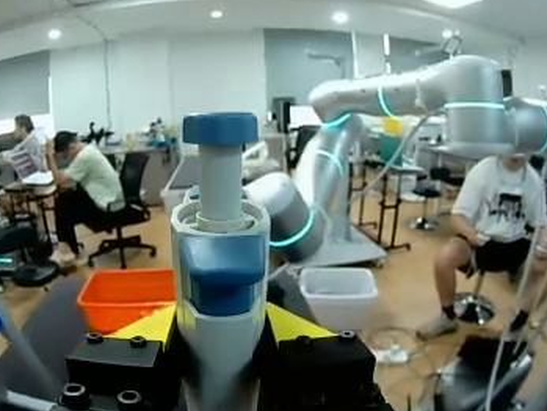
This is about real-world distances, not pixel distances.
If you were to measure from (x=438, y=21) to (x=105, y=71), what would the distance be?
5.403 metres

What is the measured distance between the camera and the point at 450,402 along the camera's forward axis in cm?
90.4

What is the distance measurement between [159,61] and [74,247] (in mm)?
3603

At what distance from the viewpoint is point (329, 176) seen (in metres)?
0.768

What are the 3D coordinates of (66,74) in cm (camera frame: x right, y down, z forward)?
(-341.0, -219.4, 447.3)

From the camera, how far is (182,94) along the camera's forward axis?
499.4 centimetres

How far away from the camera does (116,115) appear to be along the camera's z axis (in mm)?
4852

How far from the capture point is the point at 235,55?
5024 millimetres

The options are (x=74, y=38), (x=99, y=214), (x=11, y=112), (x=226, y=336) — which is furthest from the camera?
(x=11, y=112)

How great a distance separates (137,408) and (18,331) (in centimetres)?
44.5

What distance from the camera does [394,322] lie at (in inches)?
72.65

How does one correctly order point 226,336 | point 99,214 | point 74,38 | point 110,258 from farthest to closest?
point 74,38, point 110,258, point 99,214, point 226,336

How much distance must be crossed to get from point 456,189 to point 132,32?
5405 mm

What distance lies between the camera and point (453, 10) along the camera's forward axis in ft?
12.694

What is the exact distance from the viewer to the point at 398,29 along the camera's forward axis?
15.899 ft

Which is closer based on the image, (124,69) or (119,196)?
(119,196)

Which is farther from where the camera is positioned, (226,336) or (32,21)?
(32,21)

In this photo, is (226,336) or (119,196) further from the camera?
(119,196)

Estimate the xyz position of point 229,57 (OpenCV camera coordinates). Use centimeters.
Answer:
(-65.9, -240.7, 500.6)

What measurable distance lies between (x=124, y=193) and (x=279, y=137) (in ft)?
9.255

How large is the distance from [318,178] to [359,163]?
2271 millimetres

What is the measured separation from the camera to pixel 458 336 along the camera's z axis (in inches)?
64.52

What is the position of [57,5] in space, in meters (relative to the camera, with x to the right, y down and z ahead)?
(-2.399, -2.303, 2.700)
